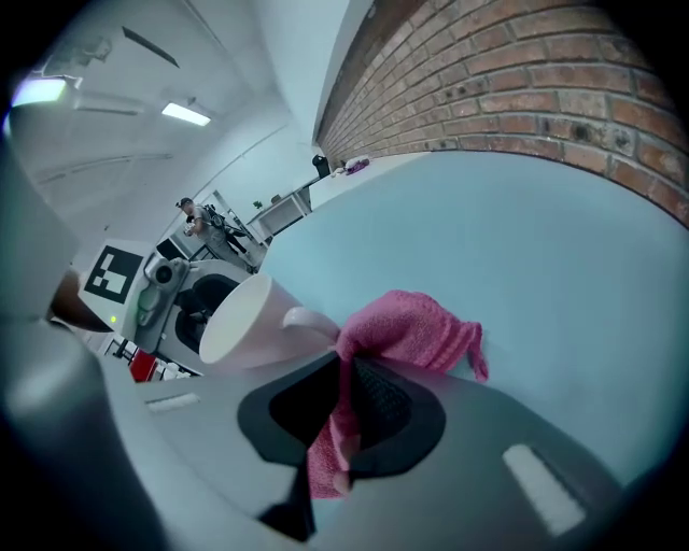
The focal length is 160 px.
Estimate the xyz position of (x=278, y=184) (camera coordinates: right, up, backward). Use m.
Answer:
(-1.687, 2.166, -3.454)

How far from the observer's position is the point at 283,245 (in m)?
0.482

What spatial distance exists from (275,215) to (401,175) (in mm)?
4038

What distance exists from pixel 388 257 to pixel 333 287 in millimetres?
86

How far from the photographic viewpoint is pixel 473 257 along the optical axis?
15.1 centimetres

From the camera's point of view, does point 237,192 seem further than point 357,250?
Yes

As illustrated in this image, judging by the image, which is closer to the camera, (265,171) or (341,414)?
(341,414)

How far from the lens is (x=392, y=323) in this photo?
95 mm

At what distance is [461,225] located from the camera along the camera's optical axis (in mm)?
192

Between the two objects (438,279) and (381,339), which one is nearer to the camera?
(381,339)

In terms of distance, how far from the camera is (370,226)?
30.5cm

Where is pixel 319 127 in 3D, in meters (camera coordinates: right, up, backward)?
(-0.437, 2.215, -1.937)

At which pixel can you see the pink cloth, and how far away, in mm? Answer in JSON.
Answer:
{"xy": [415, 329], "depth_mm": 92}

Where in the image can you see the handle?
(304, 320)

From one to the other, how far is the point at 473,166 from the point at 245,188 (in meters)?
4.562

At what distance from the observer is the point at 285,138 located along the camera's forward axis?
290.3 centimetres

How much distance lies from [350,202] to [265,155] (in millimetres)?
4082

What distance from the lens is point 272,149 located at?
9.794 ft

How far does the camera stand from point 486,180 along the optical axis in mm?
238
